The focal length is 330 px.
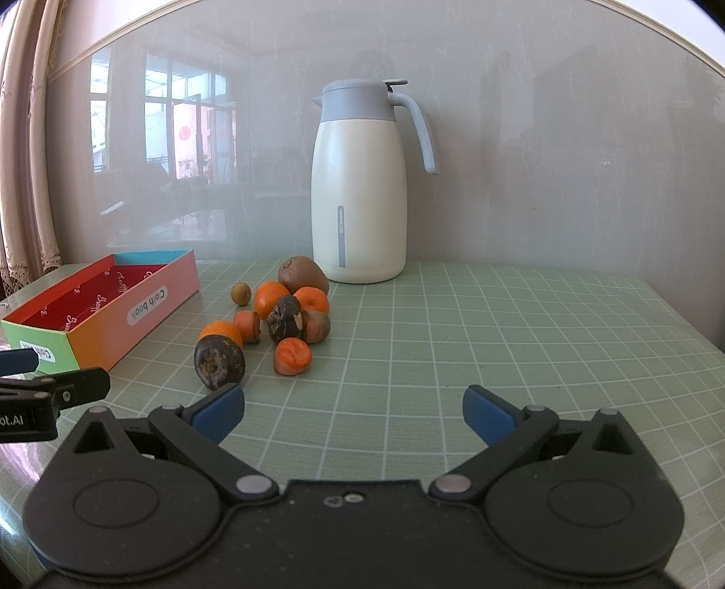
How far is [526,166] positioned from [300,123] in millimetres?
362

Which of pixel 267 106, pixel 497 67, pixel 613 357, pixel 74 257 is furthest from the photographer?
pixel 74 257

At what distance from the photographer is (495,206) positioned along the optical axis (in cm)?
48.2

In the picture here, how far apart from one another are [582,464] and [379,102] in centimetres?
40.9

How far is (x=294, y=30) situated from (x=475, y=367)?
55.2cm

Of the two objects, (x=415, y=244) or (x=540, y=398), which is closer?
(x=540, y=398)

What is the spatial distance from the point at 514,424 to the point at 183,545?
9.0 centimetres

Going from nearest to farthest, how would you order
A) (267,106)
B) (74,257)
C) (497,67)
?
1. (497,67)
2. (267,106)
3. (74,257)

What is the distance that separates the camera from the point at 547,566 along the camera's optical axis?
0.107ft

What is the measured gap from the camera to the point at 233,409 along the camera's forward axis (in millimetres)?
114

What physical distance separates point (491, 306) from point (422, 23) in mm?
438

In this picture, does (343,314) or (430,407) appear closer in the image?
(430,407)

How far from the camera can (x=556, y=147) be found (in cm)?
42.3

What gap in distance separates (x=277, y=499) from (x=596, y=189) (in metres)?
0.61

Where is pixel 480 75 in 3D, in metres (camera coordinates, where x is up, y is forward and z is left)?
(0.353, 0.399, -0.189)

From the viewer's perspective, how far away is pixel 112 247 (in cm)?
61.5

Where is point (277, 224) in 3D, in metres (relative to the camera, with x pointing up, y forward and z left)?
(0.141, 0.547, 0.131)

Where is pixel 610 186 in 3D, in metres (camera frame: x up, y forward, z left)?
(0.208, 0.426, -0.432)

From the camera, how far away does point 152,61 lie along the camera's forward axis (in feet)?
1.43

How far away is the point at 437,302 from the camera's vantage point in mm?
379

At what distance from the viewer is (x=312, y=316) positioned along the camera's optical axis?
295 millimetres

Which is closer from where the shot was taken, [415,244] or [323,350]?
[323,350]

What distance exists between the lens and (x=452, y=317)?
0.34 meters
